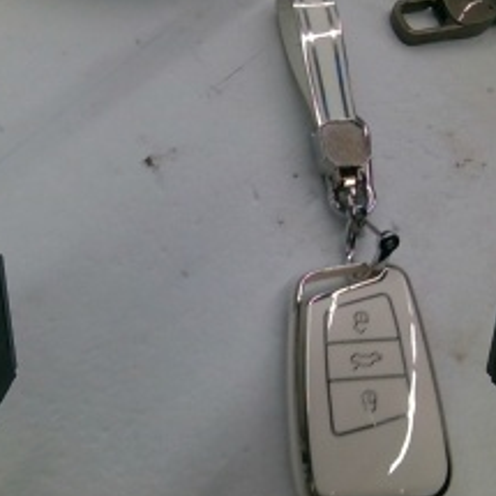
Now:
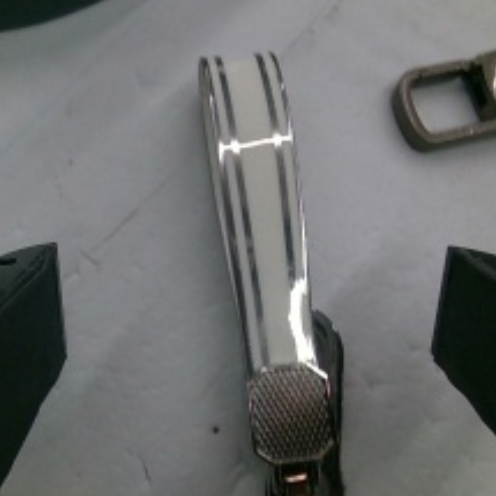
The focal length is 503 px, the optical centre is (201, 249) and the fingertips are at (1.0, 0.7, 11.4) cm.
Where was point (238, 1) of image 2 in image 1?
out of view
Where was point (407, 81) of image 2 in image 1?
[398, 5]
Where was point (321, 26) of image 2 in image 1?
out of view
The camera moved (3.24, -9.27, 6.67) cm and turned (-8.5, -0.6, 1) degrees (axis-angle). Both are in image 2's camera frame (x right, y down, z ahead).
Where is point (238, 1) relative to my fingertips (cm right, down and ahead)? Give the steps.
Match in image 1: out of view, so can't triangulate
Depth: about 13.7 cm
Right of the camera = (x - centre x) * depth / focal length = (238 - 201) * 13.7 / 503 = 1.0 cm
Down from the camera = (y - centre y) * depth / focal length = (1 - 249) * 13.7 / 503 = -6.8 cm
From the fingertips = (right, down, depth) - fingertips = (1.0, -6.8, 13.7) - (1.0, 0.7, 11.4) = (0.0, -7.5, 2.3) cm
If I closed now, would that point be between the fingertips? no
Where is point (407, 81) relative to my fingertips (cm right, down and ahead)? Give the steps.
Match in image 1: (398, 5)
Lens distortion: small
Without the rotation = (398, 5) rotated by (8.5, 0.6, -1) degrees = (417, -100)
Disparity in y = -100 - 81 = -181 px
Pixels from centre = -100 - 249 = -349 px
Depth = (focal length * move down - pixels from centre * move ahead) / disparity = (503 * (-9.27) - (-349) * 6.67) / (-181) = (-4662.81 - (-2327.83)) / (-181) = -2334.98 / (-181) = 12.9 cm
Right of the camera = (x - centre x) * depth / focal length = (407 - 201) * 12.9 / 503 = 5.3 cm
Down from the camera = (y - centre y) * depth / focal length = (81 - 249) * 12.9 / 503 = -4.3 cm
From the fingertips = (right, down, depth) - fingertips = (5.3, -4.3, 12.9) - (1.0, 0.7, 11.4) = (4.3, -5.0, 1.5) cm
If I closed now, would that point be between the fingertips? no
